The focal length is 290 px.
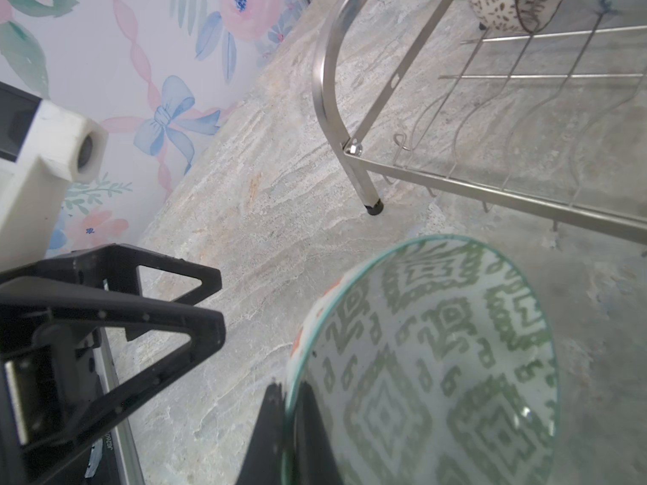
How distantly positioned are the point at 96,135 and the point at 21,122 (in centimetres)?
3.1

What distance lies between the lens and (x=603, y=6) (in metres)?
0.189

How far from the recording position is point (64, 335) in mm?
95

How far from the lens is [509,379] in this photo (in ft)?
0.465

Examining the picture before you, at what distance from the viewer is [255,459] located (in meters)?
0.063

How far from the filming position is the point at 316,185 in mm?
341

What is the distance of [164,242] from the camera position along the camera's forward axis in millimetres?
449

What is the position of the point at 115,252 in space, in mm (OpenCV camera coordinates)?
(-143, 7, 182)

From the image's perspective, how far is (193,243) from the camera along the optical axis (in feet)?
1.342

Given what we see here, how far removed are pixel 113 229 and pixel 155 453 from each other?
39.3 centimetres

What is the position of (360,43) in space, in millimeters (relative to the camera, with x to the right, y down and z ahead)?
(51, -271, 423)

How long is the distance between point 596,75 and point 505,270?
0.753ft

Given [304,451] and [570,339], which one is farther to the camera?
[570,339]

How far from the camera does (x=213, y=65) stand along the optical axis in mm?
526

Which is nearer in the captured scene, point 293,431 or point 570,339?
point 293,431

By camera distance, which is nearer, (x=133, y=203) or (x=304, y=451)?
(x=304, y=451)

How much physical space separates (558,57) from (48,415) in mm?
408
